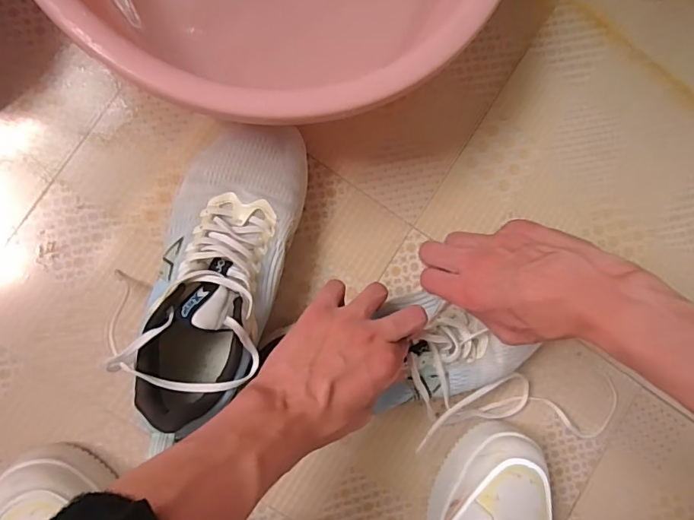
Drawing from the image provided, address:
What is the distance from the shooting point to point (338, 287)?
1.228ft

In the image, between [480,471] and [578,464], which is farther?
[578,464]

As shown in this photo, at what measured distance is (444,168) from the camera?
1.578 feet

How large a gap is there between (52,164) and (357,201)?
279mm

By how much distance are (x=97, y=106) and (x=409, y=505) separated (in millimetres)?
476

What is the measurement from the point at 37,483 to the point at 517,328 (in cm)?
38.7

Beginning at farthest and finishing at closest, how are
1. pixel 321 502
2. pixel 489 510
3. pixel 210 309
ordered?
pixel 321 502 → pixel 489 510 → pixel 210 309

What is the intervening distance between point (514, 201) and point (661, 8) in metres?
0.265

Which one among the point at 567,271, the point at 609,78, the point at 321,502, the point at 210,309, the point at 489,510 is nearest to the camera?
the point at 567,271

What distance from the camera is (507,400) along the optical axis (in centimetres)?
48.2

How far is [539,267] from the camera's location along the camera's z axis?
0.326 metres

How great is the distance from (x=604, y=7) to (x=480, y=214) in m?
0.259

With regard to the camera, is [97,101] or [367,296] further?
[97,101]

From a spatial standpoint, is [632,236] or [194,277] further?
[632,236]

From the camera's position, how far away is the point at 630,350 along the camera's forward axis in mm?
288

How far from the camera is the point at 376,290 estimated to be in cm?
37.0

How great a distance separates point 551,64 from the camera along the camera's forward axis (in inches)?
19.61

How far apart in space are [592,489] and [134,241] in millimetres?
516

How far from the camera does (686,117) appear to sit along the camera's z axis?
51.0cm

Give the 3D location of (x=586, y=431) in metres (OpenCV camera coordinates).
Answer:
(0.246, 0.176, 0.493)

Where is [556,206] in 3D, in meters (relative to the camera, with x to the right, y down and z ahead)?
(0.218, -0.056, 0.500)

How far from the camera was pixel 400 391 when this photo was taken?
40.3 centimetres

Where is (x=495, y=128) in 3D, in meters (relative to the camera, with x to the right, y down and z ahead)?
(0.150, -0.133, 0.487)
